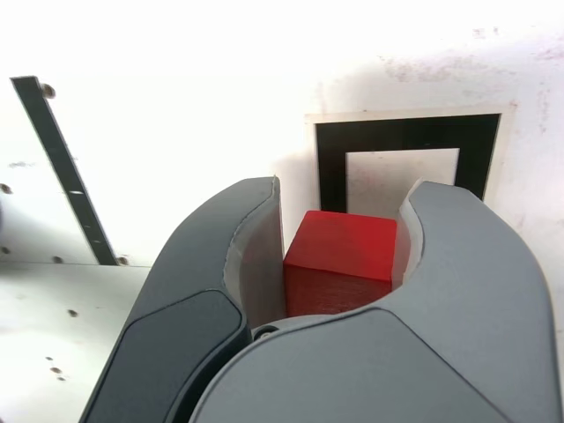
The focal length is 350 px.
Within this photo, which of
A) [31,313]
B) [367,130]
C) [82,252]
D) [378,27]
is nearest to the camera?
[378,27]

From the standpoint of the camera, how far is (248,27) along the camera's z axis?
0.18m

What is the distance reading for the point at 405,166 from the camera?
0.661ft

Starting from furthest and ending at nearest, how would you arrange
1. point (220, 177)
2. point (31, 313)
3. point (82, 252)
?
point (31, 313), point (82, 252), point (220, 177)

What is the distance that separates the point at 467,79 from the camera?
6.82 inches

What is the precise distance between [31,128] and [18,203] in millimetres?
72

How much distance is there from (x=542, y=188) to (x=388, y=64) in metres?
0.11

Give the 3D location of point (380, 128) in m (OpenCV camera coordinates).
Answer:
(0.057, -0.047, 0.193)

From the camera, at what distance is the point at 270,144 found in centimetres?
20.9

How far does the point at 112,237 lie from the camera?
0.886 feet

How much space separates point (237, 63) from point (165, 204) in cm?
11.1

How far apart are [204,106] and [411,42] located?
0.12 metres

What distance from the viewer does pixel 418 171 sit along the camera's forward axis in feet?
0.66

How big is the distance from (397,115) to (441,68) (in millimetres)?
30

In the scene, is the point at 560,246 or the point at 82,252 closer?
the point at 560,246

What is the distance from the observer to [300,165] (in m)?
0.21

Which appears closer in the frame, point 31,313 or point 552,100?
point 552,100

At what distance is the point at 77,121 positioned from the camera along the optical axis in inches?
8.80

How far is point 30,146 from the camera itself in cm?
24.0

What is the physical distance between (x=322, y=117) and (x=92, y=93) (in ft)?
0.47

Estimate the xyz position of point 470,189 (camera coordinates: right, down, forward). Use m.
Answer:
(0.113, -0.014, 0.202)

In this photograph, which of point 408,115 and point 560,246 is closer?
point 408,115

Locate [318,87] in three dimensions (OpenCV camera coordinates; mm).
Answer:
(21, -68, 188)
